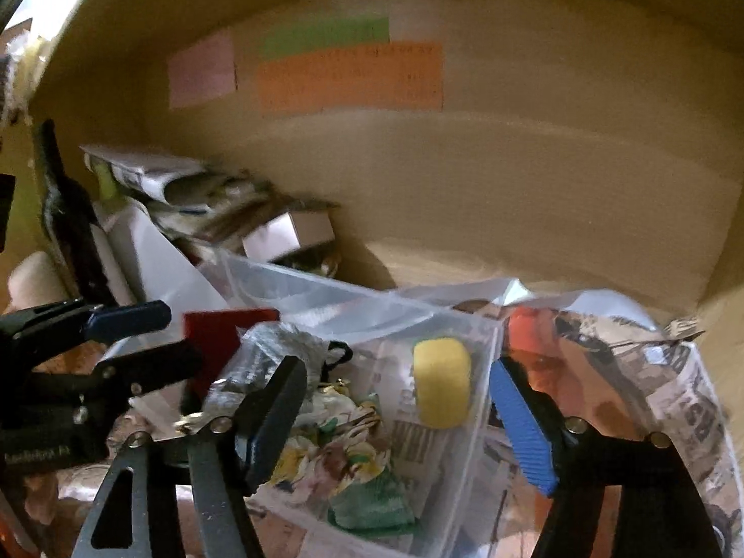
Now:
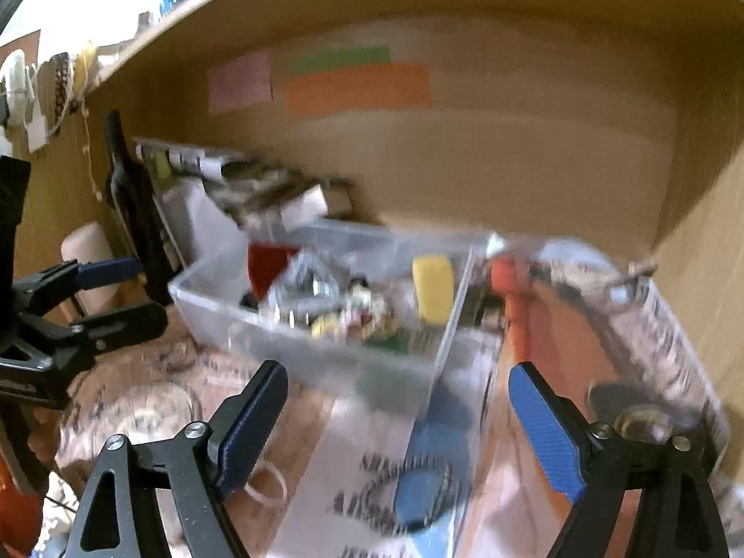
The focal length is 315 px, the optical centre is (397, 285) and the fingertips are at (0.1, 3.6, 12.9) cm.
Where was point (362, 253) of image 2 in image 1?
[345, 307]
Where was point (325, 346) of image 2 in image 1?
[283, 499]
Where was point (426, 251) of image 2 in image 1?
[430, 325]
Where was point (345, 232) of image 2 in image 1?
[322, 283]
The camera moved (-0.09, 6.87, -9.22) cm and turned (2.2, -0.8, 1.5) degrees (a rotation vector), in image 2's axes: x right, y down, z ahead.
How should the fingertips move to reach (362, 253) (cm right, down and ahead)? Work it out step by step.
Same point in image 1: (345, 307)
Lens distortion: small
Without the rotation = (345, 307) rotated by (-2.2, 0.8, -1.5) degrees = (350, 320)
Shift in y = 320 − 253 = 67 px
Pixels from centre = 320 − 285 = 35 px
Depth = (focal length × move down − pixels from centre × move ahead) ÷ shift = (315 × 6.87 − 35 × (-9.22)) ÷ 67 = (2164.05 − (-322.7)) ÷ 67 = 2486.75 ÷ 67 = 37.1 cm
Right of the camera = (x − centre x) × depth ÷ focal length = (362 − 397) × 37.1 ÷ 315 = -4.1 cm
Down from the camera = (y − centre y) × depth ÷ focal length = (253 − 285) × 37.1 ÷ 315 = -3.8 cm
Offset = (right, down, depth) − fingertips = (-4.1, -3.8, 37.1) − (0.1, 3.6, 12.9) = (-4.2, -7.4, 24.2) cm
Between the fingers? no
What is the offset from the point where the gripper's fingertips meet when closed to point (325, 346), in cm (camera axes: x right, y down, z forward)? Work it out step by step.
Same point in image 1: (283, 499)
Lens distortion: too large to triangulate
Estimated depth ≈ 19.8 cm
Right of the camera ≈ -4.6 cm
Down from the camera ≈ 4.0 cm
Offset = (right, down, depth) − fingertips = (-4.6, 4.0, 19.8) − (0.1, 3.6, 12.9) = (-4.7, 0.4, 6.9) cm
Between the fingers? no
